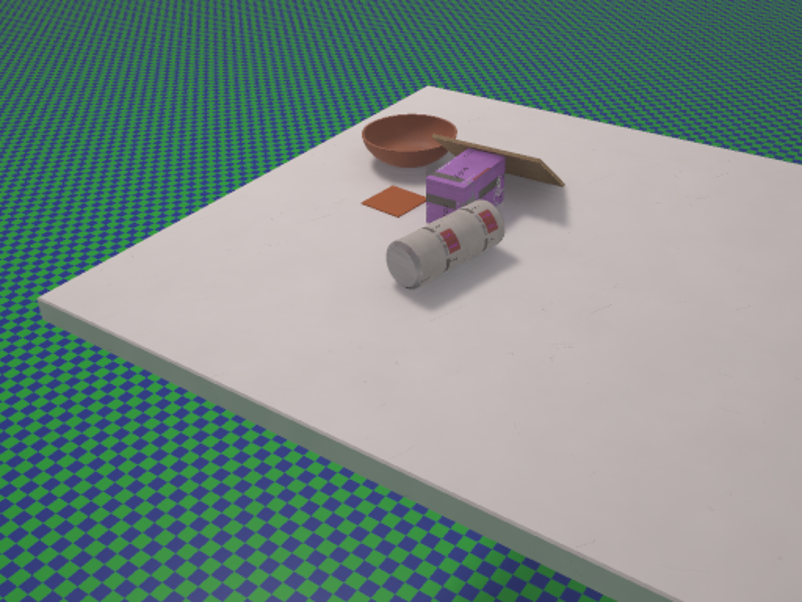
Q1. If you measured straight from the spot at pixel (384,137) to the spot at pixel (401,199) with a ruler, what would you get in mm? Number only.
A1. 163

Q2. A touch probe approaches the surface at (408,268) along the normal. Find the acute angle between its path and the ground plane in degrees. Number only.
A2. 1

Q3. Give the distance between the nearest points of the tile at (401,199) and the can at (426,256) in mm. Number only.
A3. 91

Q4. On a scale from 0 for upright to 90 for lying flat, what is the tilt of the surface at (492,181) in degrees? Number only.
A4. 0

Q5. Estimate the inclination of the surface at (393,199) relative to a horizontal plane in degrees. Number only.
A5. 0

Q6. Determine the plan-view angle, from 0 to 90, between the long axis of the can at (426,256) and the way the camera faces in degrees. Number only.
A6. 47

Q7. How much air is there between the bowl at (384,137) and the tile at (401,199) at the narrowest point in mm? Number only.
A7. 35

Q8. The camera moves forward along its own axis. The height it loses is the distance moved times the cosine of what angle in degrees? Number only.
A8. 57

